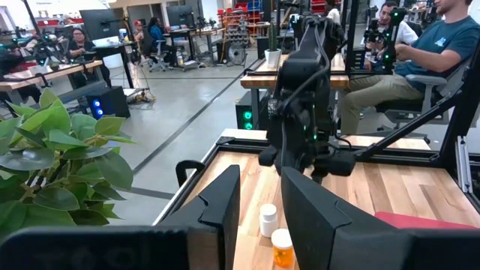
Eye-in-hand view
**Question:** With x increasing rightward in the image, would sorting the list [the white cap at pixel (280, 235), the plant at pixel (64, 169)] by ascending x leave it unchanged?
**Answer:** no

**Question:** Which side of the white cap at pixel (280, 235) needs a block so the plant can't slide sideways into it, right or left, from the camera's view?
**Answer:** left

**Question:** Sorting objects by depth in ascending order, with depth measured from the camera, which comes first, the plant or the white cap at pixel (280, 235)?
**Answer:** the plant

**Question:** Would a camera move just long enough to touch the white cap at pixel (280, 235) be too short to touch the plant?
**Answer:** no

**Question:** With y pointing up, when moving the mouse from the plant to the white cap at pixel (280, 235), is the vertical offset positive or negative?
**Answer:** negative

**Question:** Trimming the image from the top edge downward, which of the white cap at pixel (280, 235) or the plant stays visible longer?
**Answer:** the white cap

